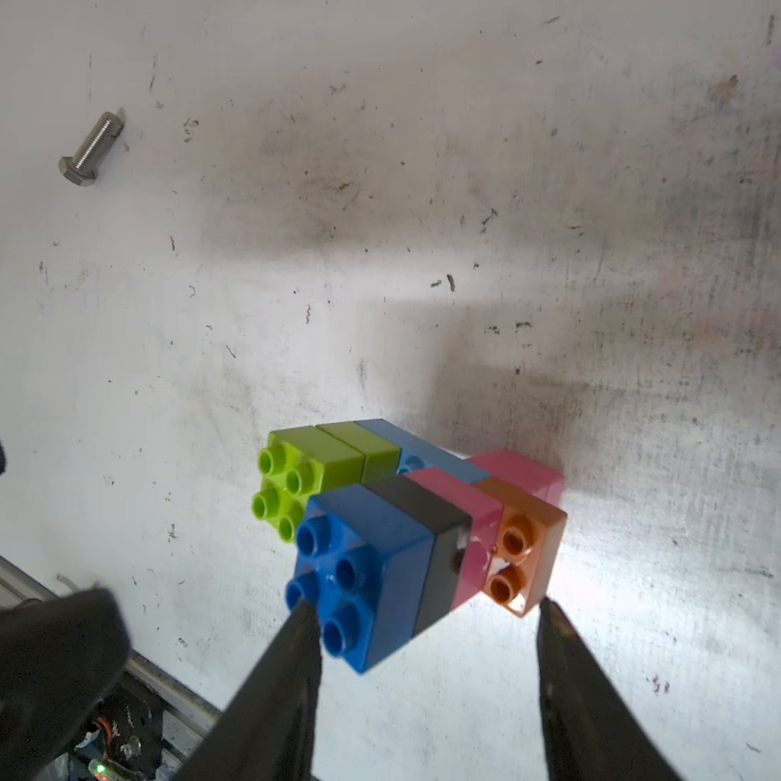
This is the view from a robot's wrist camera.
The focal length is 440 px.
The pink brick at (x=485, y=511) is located 5.3 centimetres from the end effector's fingertips.
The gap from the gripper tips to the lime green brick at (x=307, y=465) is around 8.5 centimetres.
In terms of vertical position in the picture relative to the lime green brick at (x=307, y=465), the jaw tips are further down.
